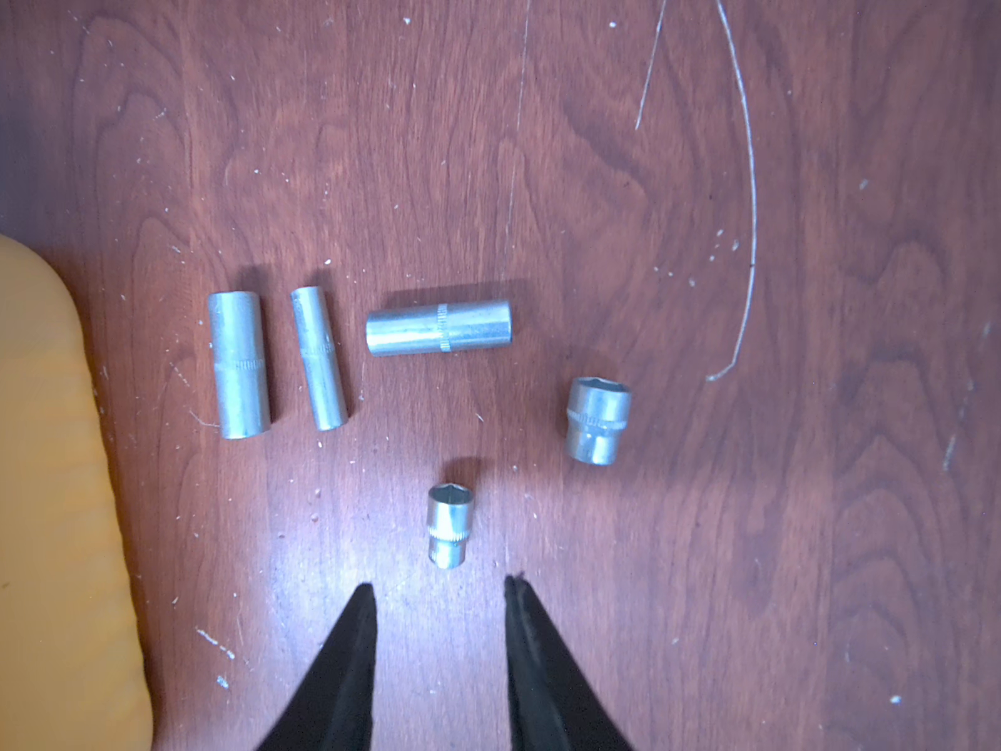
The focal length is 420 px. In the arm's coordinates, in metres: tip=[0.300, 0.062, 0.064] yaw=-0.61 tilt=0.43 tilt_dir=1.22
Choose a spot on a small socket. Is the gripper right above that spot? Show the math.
Small socket: at (448, 526)
Going straight down, the gripper lands at: (469, 531)
Error right in the image ≈ -0.007 m
Error up in the image ≈ 0.001 m
Image right, in the arm's axes = (cos(yaw), sin(yaw)) = (cos(-0.61), sin(-0.61)) = (0.820, -0.573)
Image up, in the arm's axes = (-sin(yaw), cos(yaw)) = (0.573, 0.820)
Move = error right * image right + error up * image up = -0.007 * (0.820, -0.573) + 0.001 * (0.573, 0.820) = (-0.005, 0.005) m
Goal = tip + move = (0.300, 0.062) + (-0.005, 0.005) = (0.295, 0.067) m
Length of the move = sqrt((-0.005)^2 + 0.005^2) = 0.007 m
Lined up (within 0.02 m)? 0.007 < 0.02, so yes
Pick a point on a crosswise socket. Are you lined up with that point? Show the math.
Crosswise socket: at (437, 327)
Going straight down, the gripper lands at: (469, 531)
Error right in the image ≈ -0.011 m
Error up in the image ≈ 0.062 m
Image right, in the arm's axes = (cos(yaw), sin(yaw)) = (cos(-0.61), sin(-0.61)) = (0.820, -0.573)
Image up, in the arm's axes = (-sin(yaw), cos(yaw)) = (0.573, 0.820)
Move = error right * image right + error up * image up = -0.011 * (0.820, -0.573) + 0.062 * (0.573, 0.820) = (0.027, 0.057) m
Goal = tip + move = (0.300, 0.062) + (0.027, 0.057) = (0.327, 0.119) m
Length of the move = sqrt(0.027^2 + 0.057^2) = 0.063 m
Lined up (within 0.02 m)? 0.063 >= 0.02, so no
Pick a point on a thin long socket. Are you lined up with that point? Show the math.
Thin long socket: at (318, 357)
Going straight down, the gripper lands at: (469, 531)
Error right in the image ≈ -0.053 m
Error up in the image ≈ 0.052 m
Image right, in the arm's axes = (cos(yaw), sin(yaw)) = (cos(-0.61), sin(-0.61)) = (0.820, -0.573)
Image up, in the arm's axes = (-sin(yaw), cos(yaw)) = (0.573, 0.820)
Move = error right * image right + error up * image up = -0.053 * (0.820, -0.573) + 0.052 * (0.573, 0.820) = (-0.014, 0.073) m
Goal = tip + move = (0.300, 0.062) + (-0.014, 0.073) = (0.286, 0.135) m
Length of the move = sqrt((-0.014)^2 + 0.073^2) = 0.074 m
Lined up (within 0.02 m)? 0.074 >= 0.02, so no
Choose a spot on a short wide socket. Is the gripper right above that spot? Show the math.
Short wide socket: at (597, 420)
Going straight down, the gripper lands at: (469, 531)
Error right in the image ≈ 0.038 m
Error up in the image ≈ 0.036 m
Image right, in the arm's axes = (cos(yaw), sin(yaw)) = (cos(-0.61), sin(-0.61)) = (0.820, -0.573)
Image up, in the arm's axes = (-sin(yaw), cos(yaw)) = (0.573, 0.820)
Move = error right * image right + error up * image up = 0.038 * (0.820, -0.573) + 0.036 * (0.573, 0.820) = (0.052, 0.008) m
Goal = tip + move = (0.300, 0.062) + (0.052, 0.008) = (0.352, 0.070) m
Length of the move = sqrt(0.052^2 + 0.008^2) = 0.053 m
Lined up (within 0.02 m)? 0.053 >= 0.02, so no
